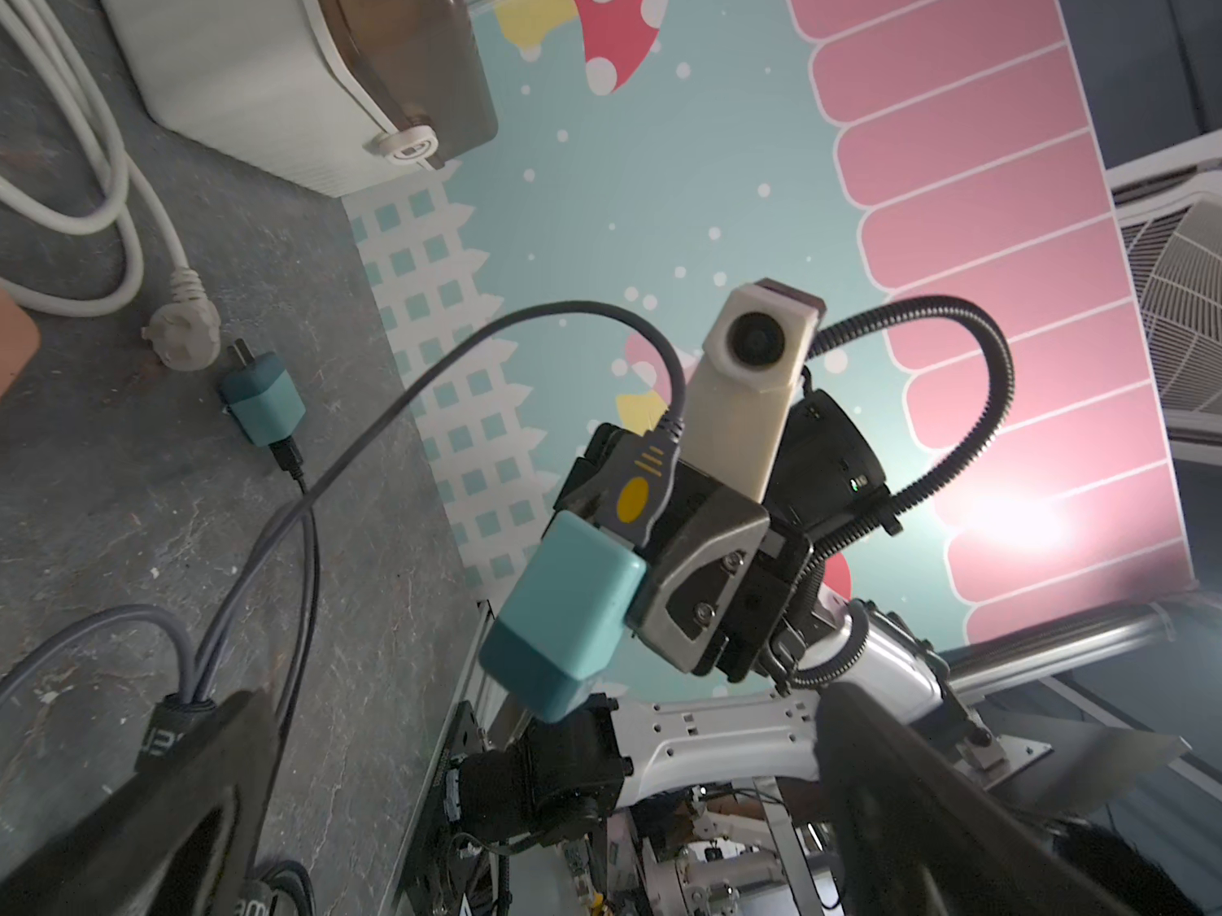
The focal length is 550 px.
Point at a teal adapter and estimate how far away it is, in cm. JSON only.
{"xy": [555, 636], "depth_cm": 14.1}
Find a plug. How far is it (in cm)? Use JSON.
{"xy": [262, 399], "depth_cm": 33.9}
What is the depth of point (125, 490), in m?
0.248
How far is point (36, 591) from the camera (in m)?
0.197
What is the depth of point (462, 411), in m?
0.755
